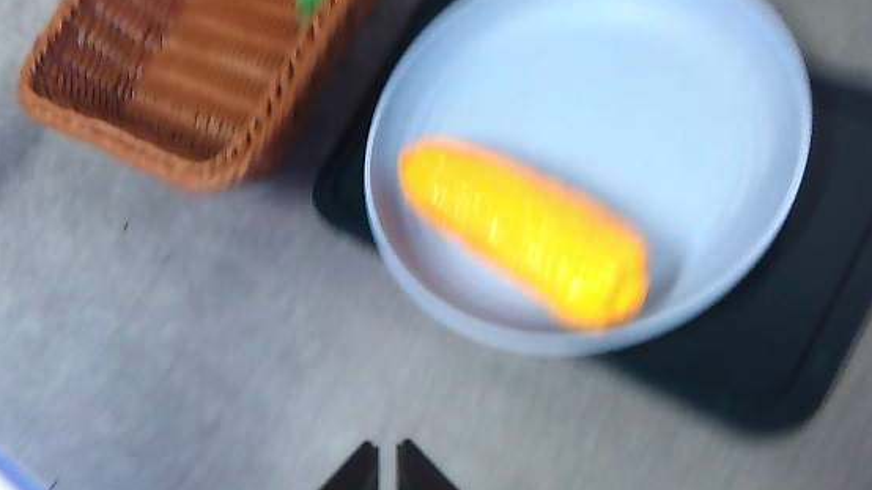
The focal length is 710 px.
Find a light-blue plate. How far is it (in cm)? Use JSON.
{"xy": [624, 57], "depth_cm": 36.3}
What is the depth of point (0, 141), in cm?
52.8
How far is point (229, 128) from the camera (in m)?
0.437
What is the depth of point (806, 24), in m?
0.342
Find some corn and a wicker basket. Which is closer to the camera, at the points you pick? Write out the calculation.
Corn: pixel (524, 229), depth ≈ 30.4 cm
Wicker basket: pixel (167, 73), depth ≈ 47.6 cm
Compare the depths: 30.4 < 47.6
Closer: corn
